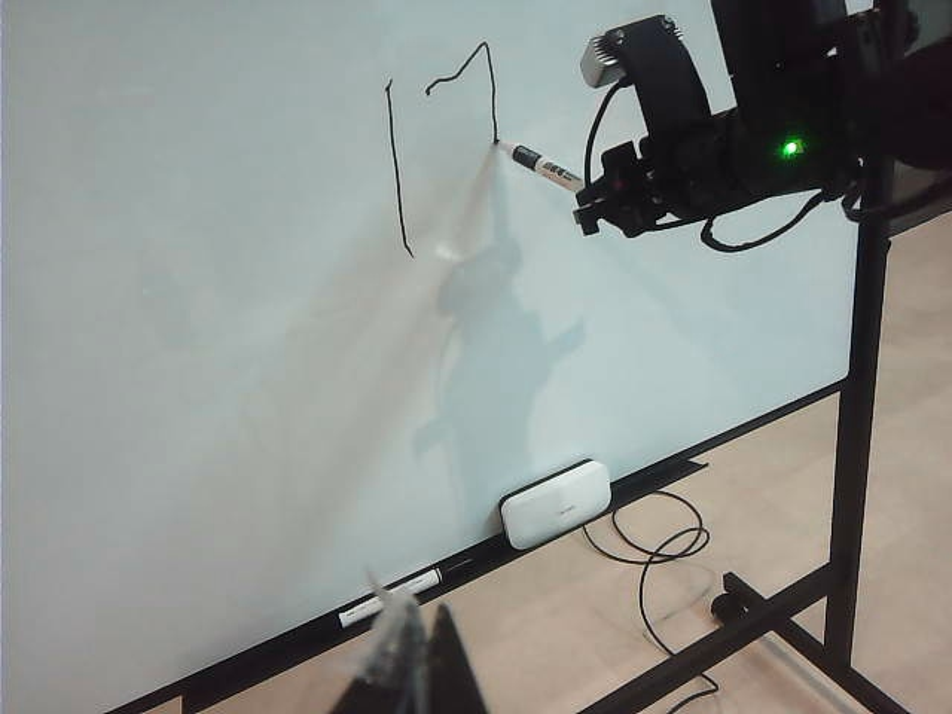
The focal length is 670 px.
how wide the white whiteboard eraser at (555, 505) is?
6.4 centimeters
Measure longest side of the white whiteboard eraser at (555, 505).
13.1 centimeters
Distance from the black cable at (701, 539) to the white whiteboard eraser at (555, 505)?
105.9 centimeters
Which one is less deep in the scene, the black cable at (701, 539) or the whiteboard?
the whiteboard
